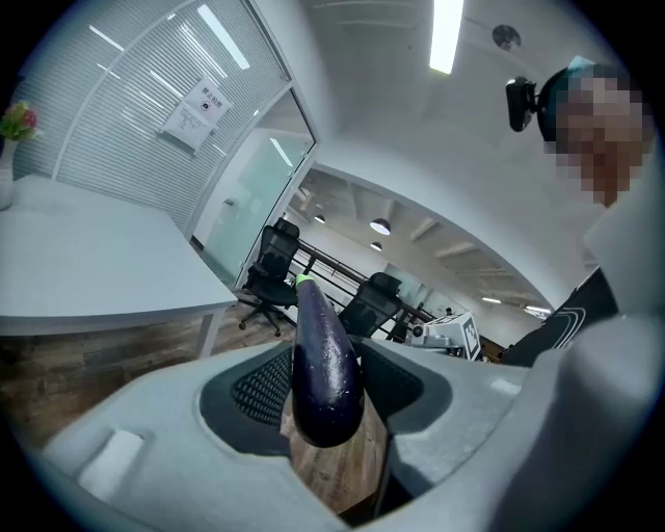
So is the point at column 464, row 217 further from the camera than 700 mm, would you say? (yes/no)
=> Yes.
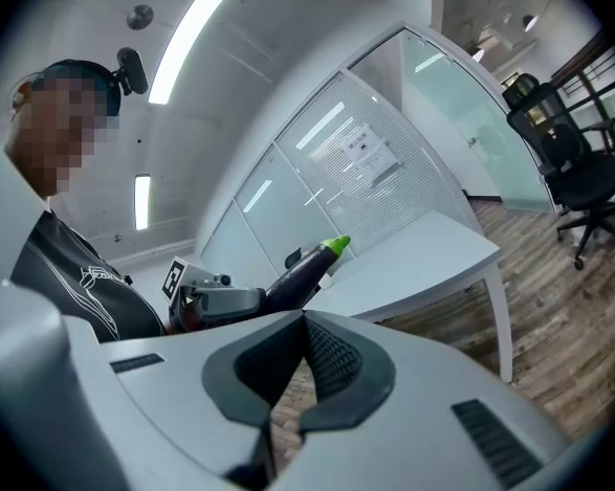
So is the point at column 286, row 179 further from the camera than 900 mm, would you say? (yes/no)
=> Yes.
